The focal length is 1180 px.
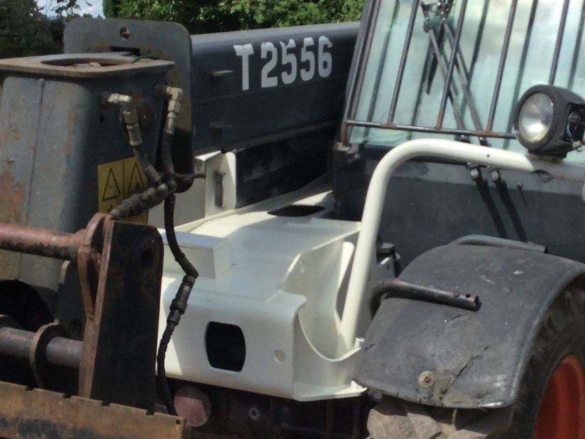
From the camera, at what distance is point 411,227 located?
159 inches

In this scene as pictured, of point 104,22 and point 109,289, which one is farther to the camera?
point 104,22

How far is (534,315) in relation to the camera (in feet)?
10.4

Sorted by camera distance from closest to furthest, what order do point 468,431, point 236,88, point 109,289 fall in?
point 109,289
point 468,431
point 236,88

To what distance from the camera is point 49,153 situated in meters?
3.00

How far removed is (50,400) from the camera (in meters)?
2.58

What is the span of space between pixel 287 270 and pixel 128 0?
10700mm

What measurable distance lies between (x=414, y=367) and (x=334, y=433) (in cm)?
57

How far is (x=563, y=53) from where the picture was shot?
13.4ft

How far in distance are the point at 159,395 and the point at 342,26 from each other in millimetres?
1866

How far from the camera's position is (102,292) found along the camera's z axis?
2.62 meters

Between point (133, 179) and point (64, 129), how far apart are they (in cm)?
26

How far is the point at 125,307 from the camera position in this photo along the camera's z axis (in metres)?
2.68

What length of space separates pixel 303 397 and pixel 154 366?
68 centimetres

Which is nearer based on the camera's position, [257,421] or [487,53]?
[257,421]

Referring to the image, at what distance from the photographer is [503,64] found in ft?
13.6

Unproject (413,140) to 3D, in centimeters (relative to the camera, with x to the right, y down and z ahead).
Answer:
(40, -26, 388)

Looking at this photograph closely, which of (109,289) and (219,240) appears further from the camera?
(219,240)

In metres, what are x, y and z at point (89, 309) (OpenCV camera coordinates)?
(-0.46, 0.20, 2.69)

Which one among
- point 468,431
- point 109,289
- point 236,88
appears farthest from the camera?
point 236,88

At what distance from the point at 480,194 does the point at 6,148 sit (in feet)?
5.25

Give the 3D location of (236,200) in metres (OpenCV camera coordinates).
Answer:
(-0.19, -0.06, 4.16)

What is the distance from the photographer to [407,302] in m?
3.35
